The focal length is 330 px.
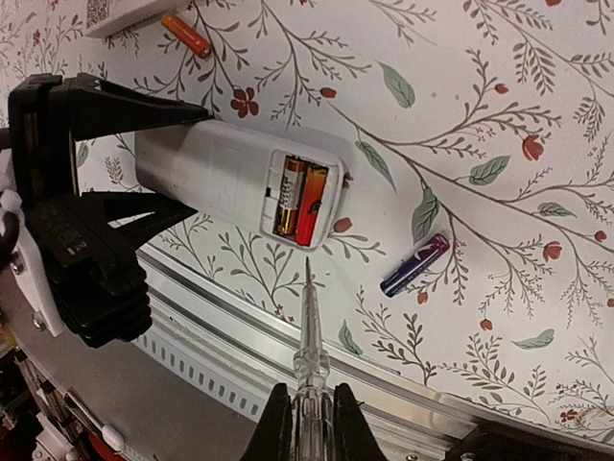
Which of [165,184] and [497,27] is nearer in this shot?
[497,27]

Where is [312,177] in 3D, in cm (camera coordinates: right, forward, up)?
(0.2, 15.3, 2.4)

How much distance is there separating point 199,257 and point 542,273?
21.6 cm

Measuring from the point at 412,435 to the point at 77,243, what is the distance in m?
0.252

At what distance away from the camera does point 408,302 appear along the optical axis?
178 millimetres

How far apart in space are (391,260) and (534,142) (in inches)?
3.88

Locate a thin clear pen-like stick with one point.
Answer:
(309,346)

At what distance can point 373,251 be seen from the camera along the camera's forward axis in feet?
0.577

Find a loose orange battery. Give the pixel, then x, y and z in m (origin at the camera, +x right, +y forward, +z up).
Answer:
[185, 34], at (-0.072, 0.159, 0.114)

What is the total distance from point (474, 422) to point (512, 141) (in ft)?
0.633

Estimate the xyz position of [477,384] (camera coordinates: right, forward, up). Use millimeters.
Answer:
(112, 180, -103)

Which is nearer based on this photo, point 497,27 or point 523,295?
point 497,27

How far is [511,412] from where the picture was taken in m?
0.178

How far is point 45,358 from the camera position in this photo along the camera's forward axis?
0.443 m

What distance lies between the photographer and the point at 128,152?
0.212 metres

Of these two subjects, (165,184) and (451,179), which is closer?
(451,179)

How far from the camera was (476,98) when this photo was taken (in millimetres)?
134

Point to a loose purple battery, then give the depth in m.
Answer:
(414, 265), 0.161 m

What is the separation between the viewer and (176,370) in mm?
272

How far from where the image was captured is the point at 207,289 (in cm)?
22.5
